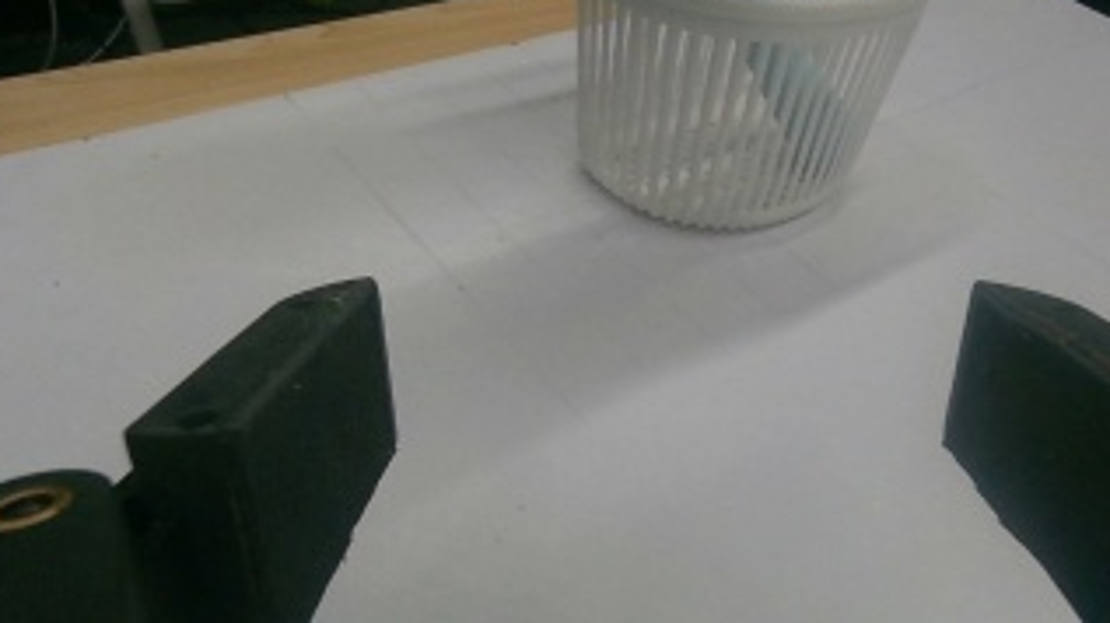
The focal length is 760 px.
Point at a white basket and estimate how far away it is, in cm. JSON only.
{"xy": [733, 82], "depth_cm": 25.4}
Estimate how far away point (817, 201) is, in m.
0.317
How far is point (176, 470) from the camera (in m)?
0.069
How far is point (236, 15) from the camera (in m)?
1.773
